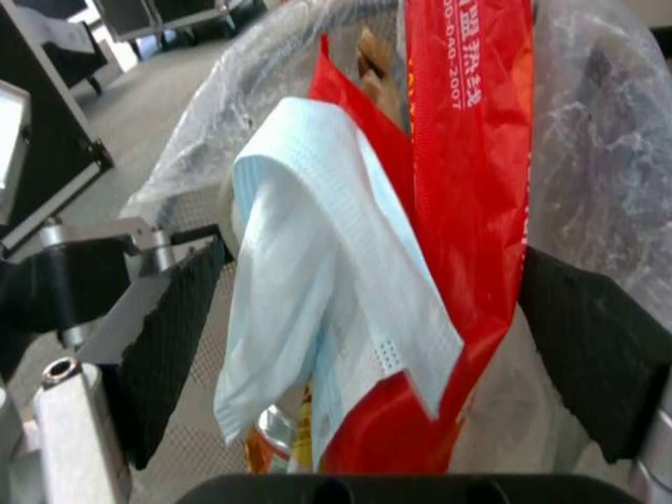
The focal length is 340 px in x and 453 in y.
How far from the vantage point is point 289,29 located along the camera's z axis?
0.632 ft

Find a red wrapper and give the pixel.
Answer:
(461, 174)

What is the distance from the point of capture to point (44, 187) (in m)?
1.26

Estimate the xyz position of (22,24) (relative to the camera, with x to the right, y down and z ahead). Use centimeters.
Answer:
(-108.3, -58.6, 116.1)

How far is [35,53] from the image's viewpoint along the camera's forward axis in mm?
1192

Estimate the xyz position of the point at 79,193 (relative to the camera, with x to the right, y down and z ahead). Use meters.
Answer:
(-1.038, -0.177, 1.354)

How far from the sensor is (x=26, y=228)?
121.7cm

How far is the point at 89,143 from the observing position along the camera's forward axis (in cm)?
136.1

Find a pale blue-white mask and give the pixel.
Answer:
[330,293]

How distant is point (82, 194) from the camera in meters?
1.36

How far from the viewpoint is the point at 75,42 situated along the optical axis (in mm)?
1300

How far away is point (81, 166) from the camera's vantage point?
1351 mm
